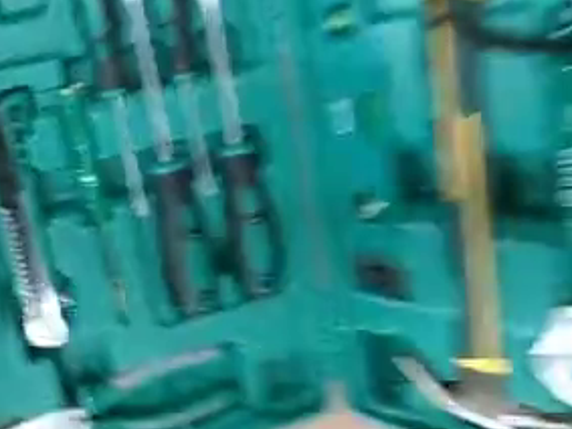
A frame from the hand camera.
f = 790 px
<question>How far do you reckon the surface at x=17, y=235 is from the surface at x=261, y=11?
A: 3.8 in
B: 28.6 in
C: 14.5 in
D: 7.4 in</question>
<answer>D</answer>
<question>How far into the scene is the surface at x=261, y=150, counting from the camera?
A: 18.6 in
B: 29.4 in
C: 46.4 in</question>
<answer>A</answer>
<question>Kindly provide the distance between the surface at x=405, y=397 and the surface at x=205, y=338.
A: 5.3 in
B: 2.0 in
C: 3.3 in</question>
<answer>A</answer>
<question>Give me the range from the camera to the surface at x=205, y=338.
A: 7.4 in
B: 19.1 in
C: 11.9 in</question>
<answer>B</answer>
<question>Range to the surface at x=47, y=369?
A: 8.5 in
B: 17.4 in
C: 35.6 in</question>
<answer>B</answer>
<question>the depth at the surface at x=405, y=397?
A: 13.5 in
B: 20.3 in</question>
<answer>B</answer>
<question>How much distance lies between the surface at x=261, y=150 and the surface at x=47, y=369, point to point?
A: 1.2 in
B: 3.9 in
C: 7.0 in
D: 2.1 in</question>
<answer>C</answer>
